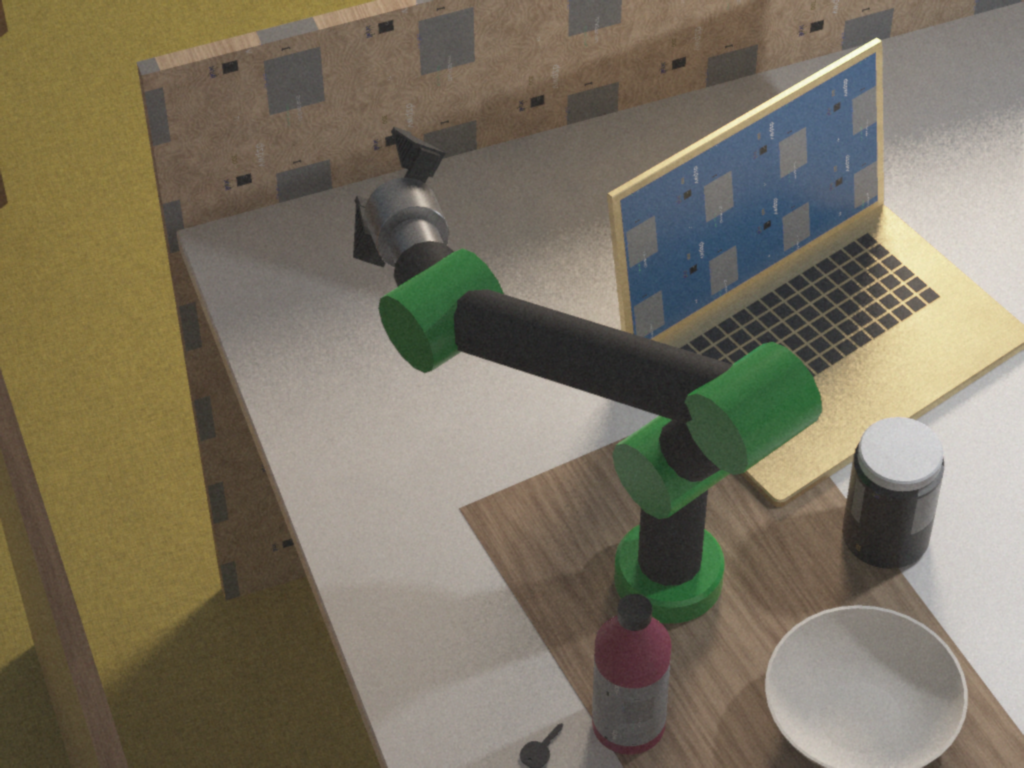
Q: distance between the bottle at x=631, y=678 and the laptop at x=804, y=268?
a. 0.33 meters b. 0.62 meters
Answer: b
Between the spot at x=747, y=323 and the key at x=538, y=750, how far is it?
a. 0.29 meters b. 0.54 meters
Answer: b
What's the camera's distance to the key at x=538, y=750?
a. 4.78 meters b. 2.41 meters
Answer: b
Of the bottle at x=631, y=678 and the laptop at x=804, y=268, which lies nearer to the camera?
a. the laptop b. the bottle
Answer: b
